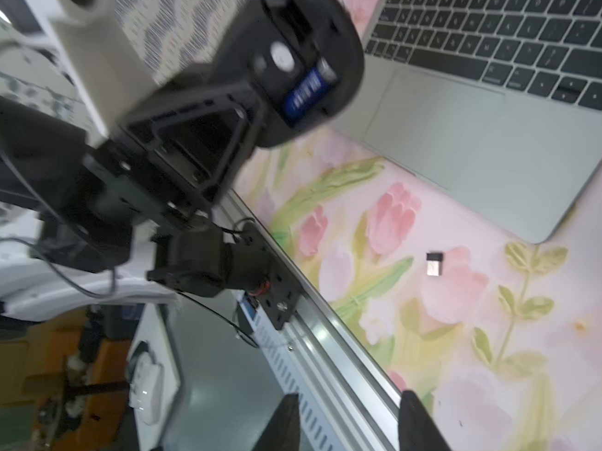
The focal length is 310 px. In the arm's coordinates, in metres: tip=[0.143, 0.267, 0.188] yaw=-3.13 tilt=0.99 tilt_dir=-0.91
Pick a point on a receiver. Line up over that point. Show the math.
Receiver: at (434, 264)
Where the gripper would land: (519, 360)
Offset right in the image ≈ -0.063 m
Offset up in the image ≈ 0.074 m
Image right, in the arm's axes = (cos(yaw), sin(yaw)) = (cos(-3.13), sin(-3.13)) = (-1.000, -0.012)
Image up, in the arm's axes = (-sin(yaw), cos(yaw)) = (0.012, -1.000)
Move = offset right × image right + offset up × image up = -0.063 × (-1.000, -0.012) + 0.074 × (0.012, -1.000) = (0.064, -0.073) m
Target = tip + move = (0.143, 0.267) + (0.064, -0.073) = (0.207, 0.194) m
Distance to move = √(0.064² + (-0.073)²) = 0.097 m
Lined up before moving (within 0.02 m)? 0.097 ≥ 0.02, so no
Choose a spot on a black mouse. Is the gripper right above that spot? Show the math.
Black mouse: at (305, 54)
Where the gripper would land: (519, 360)
Offset right in the image ≈ -0.021 m
Offset up in the image ≈ 0.132 m
Image right, in the arm's axes = (cos(yaw), sin(yaw)) = (cos(-3.13), sin(-3.13)) = (-1.000, -0.012)
Image up, in the arm's axes = (-sin(yaw), cos(yaw)) = (0.012, -1.000)
Move = offset right × image right + offset up × image up = -0.021 × (-1.000, -0.012) + 0.132 × (0.012, -1.000) = (0.023, -0.132) m
Target = tip + move = (0.143, 0.267) + (0.023, -0.132) = (0.166, 0.135) m
Distance to move = √(0.023² + (-0.132)²) = 0.134 m
Lined up (within 0.02 m)? 0.134 ≥ 0.02, so no
